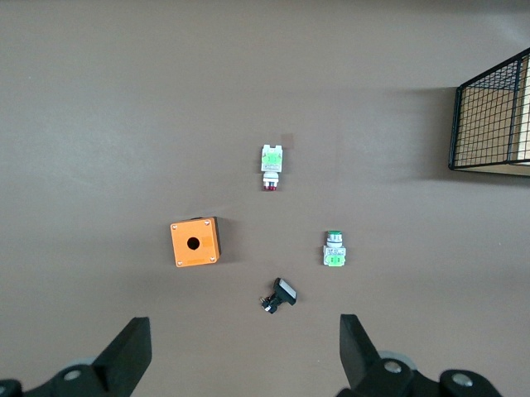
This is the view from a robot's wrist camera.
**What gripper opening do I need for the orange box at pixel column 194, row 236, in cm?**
About 7.8 centimeters

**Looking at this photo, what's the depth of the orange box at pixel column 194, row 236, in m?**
About 0.556 meters

